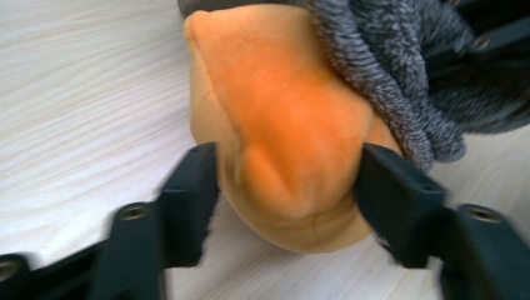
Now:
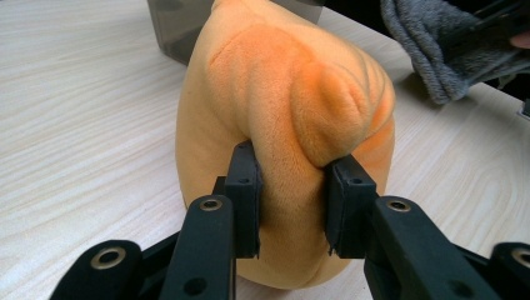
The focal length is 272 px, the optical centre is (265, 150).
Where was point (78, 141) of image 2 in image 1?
[104, 113]
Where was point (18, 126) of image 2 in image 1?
[44, 93]
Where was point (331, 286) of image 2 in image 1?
[343, 269]
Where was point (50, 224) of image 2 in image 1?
[86, 196]
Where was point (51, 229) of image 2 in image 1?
[88, 201]
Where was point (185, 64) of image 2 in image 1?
hidden
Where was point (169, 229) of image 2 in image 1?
hidden
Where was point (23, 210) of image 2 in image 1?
[60, 181]
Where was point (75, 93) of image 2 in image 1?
[97, 59]
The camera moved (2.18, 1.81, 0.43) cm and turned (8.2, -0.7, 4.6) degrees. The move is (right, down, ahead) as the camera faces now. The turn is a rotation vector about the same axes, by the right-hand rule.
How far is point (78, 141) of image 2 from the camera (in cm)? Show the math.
Match in image 1: (104, 113)
Lens distortion: small
Without the rotation = (104, 113) rotated by (-8.2, 0.7, -4.6) degrees = (109, 165)
Disparity in x = 109 − 78 = 31 px
Pixels from centre = 109 − 265 = -156 px
Depth = (focal length × move right − pixels from centre × move ahead) / disparity = (272 × 2.18 − (-156) × 0.43) / 31 = (592.96 − (-67.08)) / 31 = 660.04 / 31 = 21.3 cm
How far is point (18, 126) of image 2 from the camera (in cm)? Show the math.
Match in image 1: (44, 93)
Lens distortion: small
Without the rotation = (44, 93) rotated by (-8.2, 0.7, -4.6) degrees = (50, 150)
Disparity in x = 50 − 18 = 32 px
Pixels from centre = 50 − 265 = -215 px
Depth = (focal length × move right − pixels from centre × move ahead) / disparity = (272 × 2.18 − (-215) × 0.43) / 32 = (592.96 − (-92.45)) / 32 = 685.41 / 32 = 21.4 cm
